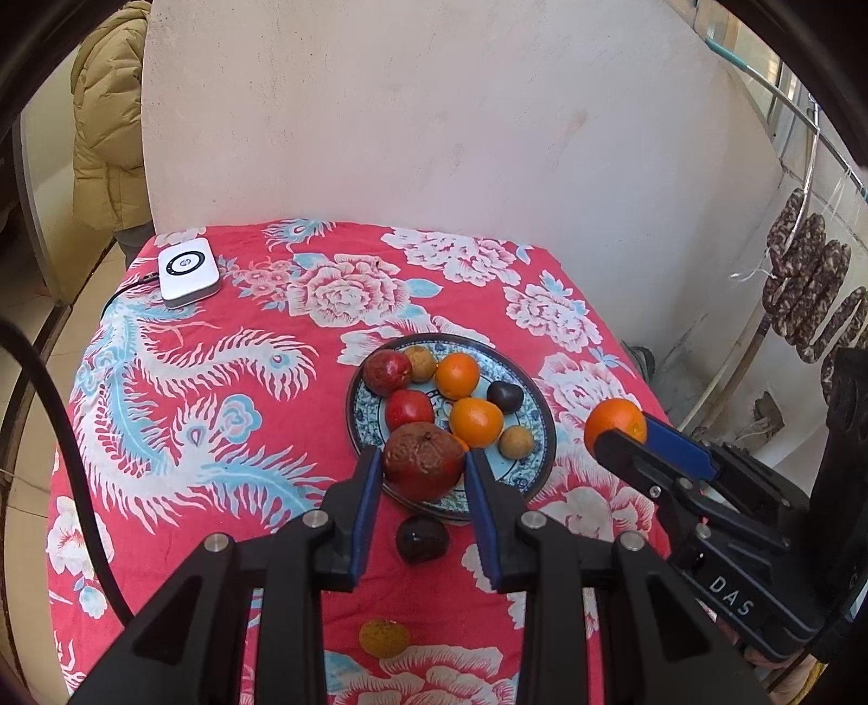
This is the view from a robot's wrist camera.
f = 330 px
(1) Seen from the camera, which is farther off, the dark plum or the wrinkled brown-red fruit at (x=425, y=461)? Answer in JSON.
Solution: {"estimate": "dark plum"}
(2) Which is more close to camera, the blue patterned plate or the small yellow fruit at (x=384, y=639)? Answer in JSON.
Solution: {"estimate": "small yellow fruit"}
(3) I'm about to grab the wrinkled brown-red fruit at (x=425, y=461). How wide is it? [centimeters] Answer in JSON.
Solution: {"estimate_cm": 2.9}
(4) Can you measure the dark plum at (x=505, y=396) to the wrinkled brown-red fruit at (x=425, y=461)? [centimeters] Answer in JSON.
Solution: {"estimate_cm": 13.5}
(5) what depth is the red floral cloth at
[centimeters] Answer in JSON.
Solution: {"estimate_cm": 20.4}
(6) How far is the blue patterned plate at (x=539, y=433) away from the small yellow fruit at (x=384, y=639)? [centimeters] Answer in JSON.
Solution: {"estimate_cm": 17.3}
